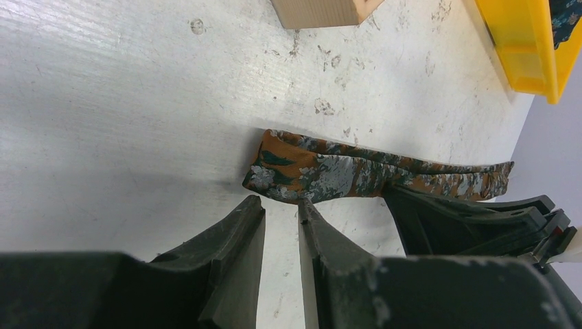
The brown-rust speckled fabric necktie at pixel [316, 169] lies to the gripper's right.
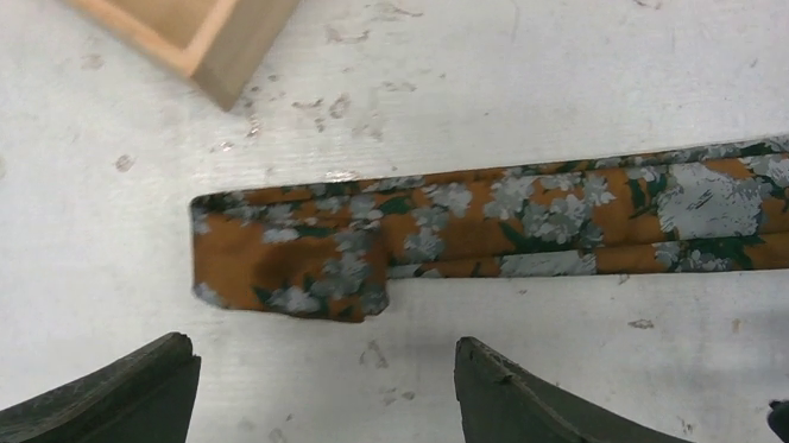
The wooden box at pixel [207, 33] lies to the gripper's left.
